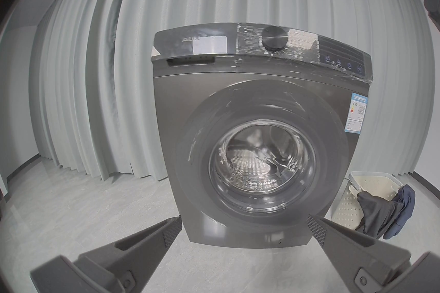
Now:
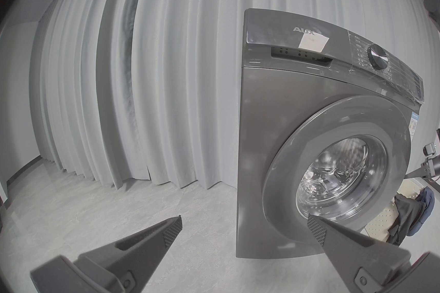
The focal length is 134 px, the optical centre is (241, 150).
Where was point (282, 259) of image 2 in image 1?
[234, 249]
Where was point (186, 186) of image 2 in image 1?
[163, 179]
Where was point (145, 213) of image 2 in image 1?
[125, 201]
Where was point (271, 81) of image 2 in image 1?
[170, 84]
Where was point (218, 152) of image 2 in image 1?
hidden
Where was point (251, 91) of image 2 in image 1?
[159, 94]
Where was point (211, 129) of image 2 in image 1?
hidden
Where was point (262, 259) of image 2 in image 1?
[214, 246]
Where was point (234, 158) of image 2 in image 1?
hidden
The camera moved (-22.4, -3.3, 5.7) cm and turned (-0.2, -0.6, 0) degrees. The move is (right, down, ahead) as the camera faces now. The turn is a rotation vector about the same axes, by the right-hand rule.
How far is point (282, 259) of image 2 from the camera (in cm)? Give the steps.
In image 1: (234, 249)
Lens distortion: too large to triangulate
Depth by eye ≈ 50.8 cm
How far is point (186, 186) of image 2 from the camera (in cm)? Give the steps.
In image 1: (163, 179)
Lens distortion: too large to triangulate
Depth by eye ≈ 96.5 cm
